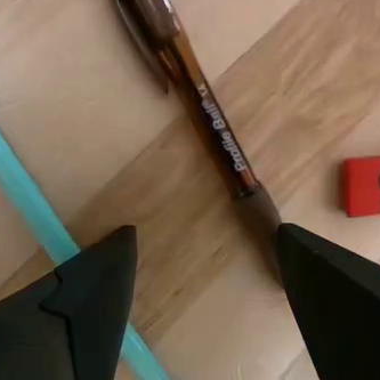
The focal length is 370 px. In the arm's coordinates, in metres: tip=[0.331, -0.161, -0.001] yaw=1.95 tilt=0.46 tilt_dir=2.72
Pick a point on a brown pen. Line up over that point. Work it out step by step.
Brown pen: pixel (195, 95)
Spot straight below the gripper: (202, 239)
Error right in the picture ~ -0.004 m
Error up in the picture ~ 0.044 m
Picture right, in the arm's axes = (cos(yaw), sin(yaw)) = (cos(1.95), sin(1.95)) = (-0.370, 0.929)
Picture up, in the arm's axes = (-sin(yaw), cos(yaw)) = (-0.929, -0.370)
Move = error right * picture right + error up * picture up = -0.004 * (-0.370, 0.929) + 0.044 * (-0.929, -0.370) = (-0.039, -0.020) m
Target = tip + move = (0.331, -0.161) + (-0.039, -0.020) = (0.292, -0.181) m
Distance to move = sqrt((-0.039)**2 + (-0.020)**2) = 0.044 m
Lined up before the move (within 0.02 m)? 0.044 >= 0.02, so no
